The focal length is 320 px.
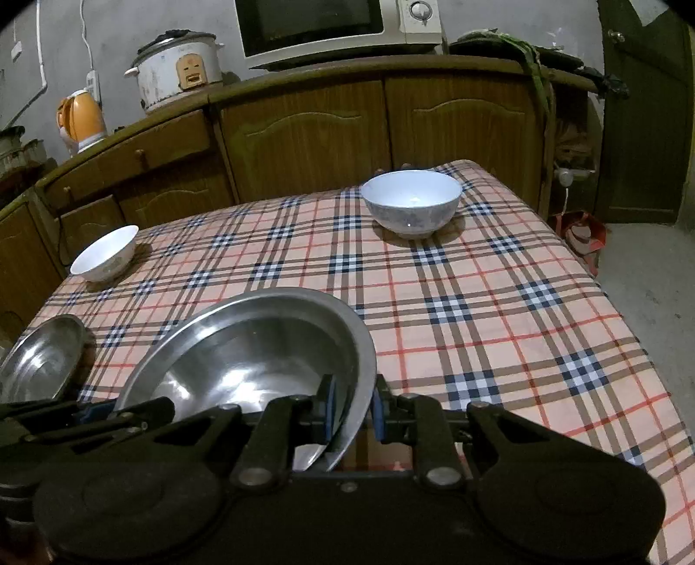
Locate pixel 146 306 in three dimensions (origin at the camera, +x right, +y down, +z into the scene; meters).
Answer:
(-0.276, 0.002, 0.379)

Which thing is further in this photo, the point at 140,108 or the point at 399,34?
the point at 140,108

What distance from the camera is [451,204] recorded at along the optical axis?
13.96 inches

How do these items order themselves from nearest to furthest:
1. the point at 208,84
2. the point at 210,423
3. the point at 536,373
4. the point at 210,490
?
the point at 210,490 → the point at 210,423 → the point at 536,373 → the point at 208,84

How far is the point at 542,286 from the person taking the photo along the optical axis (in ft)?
0.972

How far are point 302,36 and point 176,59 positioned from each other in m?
0.390

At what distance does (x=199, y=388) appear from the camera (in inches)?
7.77

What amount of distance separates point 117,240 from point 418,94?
2.201ft

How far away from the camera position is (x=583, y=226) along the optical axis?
0.853 m

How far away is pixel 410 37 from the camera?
0.526 m

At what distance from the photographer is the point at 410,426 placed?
0.090m

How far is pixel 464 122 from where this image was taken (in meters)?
0.587

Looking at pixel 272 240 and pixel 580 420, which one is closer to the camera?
pixel 580 420

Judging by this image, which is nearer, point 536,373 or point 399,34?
point 536,373

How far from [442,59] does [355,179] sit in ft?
1.122

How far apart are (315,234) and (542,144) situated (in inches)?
23.22

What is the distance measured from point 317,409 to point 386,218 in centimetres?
31.1

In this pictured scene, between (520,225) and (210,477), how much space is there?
454 millimetres

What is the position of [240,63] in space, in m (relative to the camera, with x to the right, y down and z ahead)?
(-0.394, -0.876, 0.884)

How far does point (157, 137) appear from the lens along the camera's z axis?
60.2cm

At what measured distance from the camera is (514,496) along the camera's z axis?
4.5 cm

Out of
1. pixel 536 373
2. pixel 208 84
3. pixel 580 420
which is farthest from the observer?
pixel 208 84

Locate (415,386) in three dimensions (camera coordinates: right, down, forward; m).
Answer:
(0.051, 0.062, 0.239)
